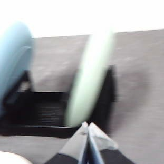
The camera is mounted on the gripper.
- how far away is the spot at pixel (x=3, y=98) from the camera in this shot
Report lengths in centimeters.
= 40.1
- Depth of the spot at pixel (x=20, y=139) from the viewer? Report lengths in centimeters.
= 42.1
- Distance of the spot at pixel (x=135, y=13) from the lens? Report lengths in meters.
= 0.742
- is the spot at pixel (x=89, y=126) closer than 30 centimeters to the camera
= yes
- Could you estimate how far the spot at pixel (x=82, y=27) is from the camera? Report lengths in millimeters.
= 809
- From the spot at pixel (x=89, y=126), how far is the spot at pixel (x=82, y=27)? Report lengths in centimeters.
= 71.3
